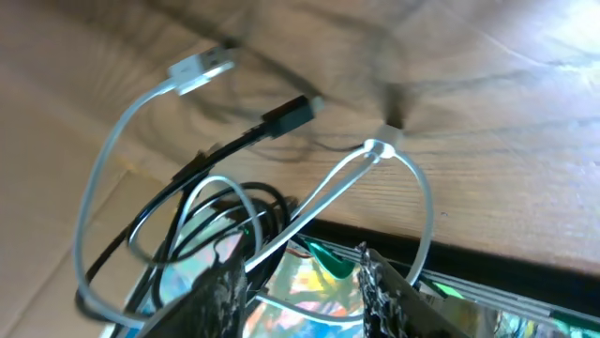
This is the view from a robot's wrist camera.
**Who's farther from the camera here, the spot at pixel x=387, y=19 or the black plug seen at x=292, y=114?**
For the spot at pixel x=387, y=19 versus the black plug seen at x=292, y=114, the deeper object is the black plug seen at x=292, y=114.

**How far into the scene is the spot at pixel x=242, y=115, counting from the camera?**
The range from the camera to the spot at pixel x=242, y=115 is 18.5 centimeters.

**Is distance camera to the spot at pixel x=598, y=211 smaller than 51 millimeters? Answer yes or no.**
No.

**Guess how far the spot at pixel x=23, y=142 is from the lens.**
The camera sees the spot at pixel x=23, y=142 at a depth of 72.0 centimeters.

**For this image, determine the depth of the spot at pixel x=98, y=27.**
From the viewpoint of this photo, the spot at pixel x=98, y=27 is 17.1 centimeters away.

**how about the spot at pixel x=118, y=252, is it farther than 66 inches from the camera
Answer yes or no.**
No.

